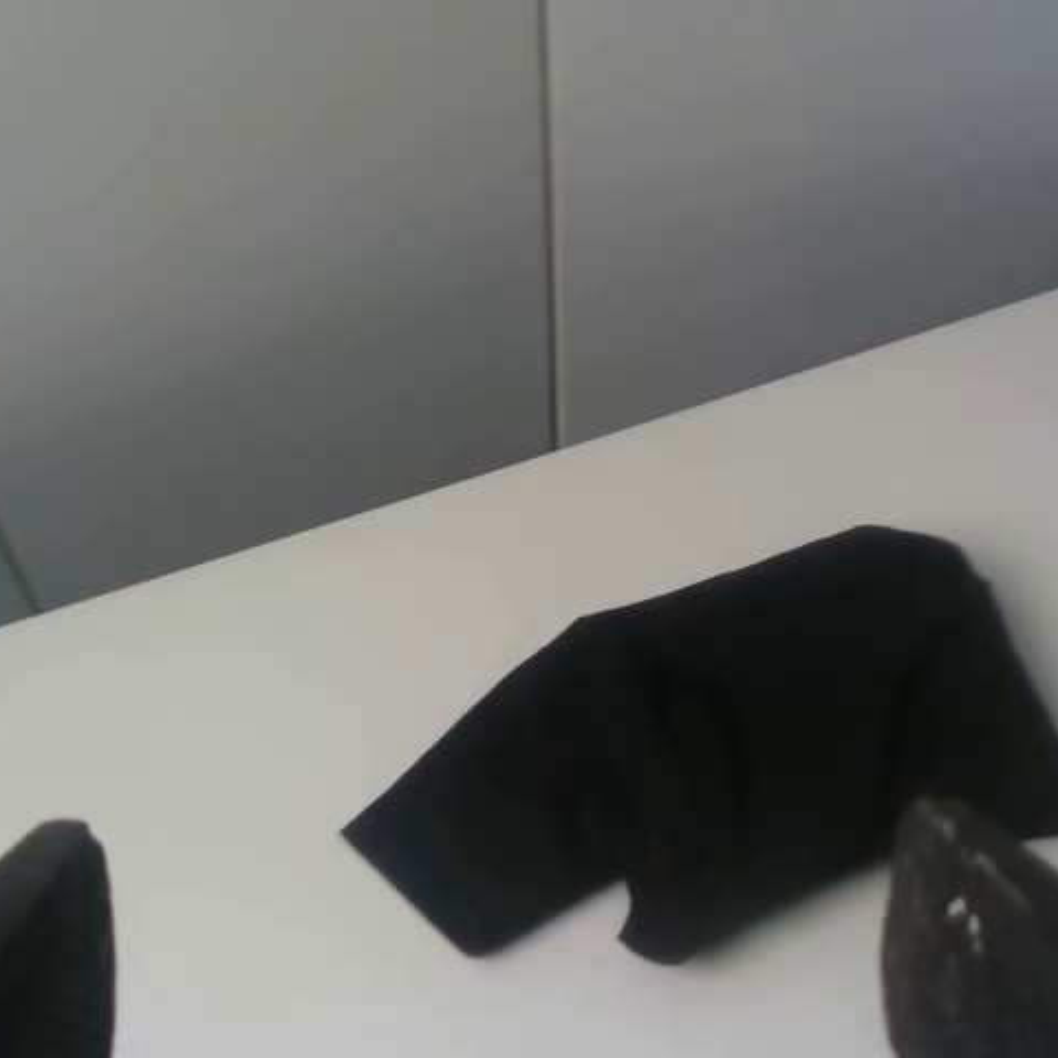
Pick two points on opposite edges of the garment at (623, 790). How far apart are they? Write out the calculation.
Physical size ≈ 32.0 cm
Edges: (379, 868), (1020, 665)
Size in the image = √((1020 - 379)² + (868 - 665)²) = 672 px
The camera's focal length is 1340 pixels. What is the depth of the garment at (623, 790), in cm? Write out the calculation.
Distance from the camera = focal length × physical size / size in the image = 1340 × 32.0 / 672 = 63.8 cm
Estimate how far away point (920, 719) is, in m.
0.624
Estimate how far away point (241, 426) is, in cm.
81.2
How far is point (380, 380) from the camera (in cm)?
82.9
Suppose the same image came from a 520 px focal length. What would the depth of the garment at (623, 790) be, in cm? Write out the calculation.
Distance from the camera = focal length × physical size / size in the image = 520 × 32.0 / 672 = 24.8 cm
